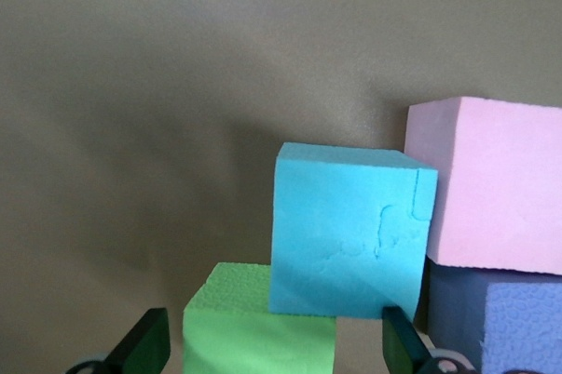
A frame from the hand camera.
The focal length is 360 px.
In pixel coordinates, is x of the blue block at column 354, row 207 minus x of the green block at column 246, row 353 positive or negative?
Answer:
Positive
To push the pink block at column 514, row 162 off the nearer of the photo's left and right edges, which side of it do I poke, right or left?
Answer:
Left
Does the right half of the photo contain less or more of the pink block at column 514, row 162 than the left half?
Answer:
More
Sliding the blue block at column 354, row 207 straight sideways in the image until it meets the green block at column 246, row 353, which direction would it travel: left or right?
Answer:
Left
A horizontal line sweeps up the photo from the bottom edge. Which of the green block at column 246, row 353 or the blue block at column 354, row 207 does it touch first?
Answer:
The green block
